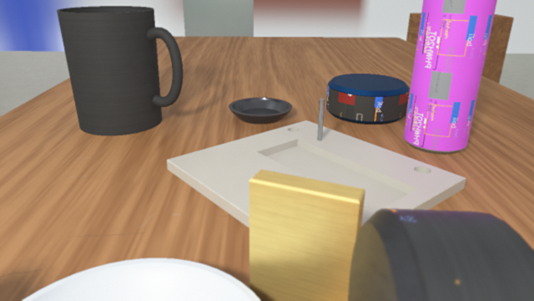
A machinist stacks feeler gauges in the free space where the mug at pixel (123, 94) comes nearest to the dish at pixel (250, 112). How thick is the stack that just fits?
About 5.5cm.
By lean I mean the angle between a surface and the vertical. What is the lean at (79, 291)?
About 38°.
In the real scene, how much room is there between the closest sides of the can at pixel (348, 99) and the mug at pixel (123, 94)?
About 15.2cm.
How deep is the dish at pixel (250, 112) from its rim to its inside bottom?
About 0.9cm.
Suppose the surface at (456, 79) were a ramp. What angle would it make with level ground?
About 90°.
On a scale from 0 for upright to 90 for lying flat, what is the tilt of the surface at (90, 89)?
About 1°.
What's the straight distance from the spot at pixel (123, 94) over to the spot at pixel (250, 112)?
About 13.3cm.
